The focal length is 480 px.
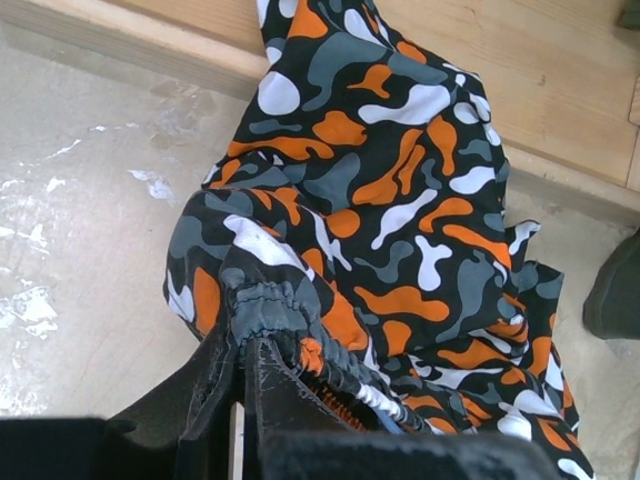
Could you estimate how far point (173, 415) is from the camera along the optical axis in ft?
0.245

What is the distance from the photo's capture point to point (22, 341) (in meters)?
0.312

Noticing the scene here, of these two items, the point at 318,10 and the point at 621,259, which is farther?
the point at 621,259

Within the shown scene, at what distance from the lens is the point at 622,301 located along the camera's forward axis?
44.4 cm

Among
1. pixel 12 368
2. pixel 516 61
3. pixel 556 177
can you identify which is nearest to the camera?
pixel 12 368

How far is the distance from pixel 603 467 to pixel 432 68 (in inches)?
17.27

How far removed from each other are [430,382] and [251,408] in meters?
0.293

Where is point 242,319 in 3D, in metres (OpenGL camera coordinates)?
(-0.023, -0.023, -0.138)

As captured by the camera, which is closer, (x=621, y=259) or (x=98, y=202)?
(x=98, y=202)

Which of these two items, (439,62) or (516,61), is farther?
(516,61)

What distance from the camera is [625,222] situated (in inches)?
18.96

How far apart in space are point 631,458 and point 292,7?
1.759 feet

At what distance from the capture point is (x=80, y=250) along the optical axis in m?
0.325

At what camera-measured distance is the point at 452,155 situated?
1.117ft

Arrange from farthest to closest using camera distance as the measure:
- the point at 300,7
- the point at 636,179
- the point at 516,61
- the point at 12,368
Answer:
the point at 636,179, the point at 516,61, the point at 12,368, the point at 300,7

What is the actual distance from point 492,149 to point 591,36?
22.3cm

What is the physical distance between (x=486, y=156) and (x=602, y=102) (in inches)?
8.43

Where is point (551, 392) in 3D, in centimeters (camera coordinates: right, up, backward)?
(17.7, -11.9, -38.5)

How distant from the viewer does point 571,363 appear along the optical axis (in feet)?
1.577

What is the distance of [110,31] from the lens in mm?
290

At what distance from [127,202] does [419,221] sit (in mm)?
212

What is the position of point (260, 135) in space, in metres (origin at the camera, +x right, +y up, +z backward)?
(-0.041, 0.070, -0.319)

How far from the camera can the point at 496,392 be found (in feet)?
1.153
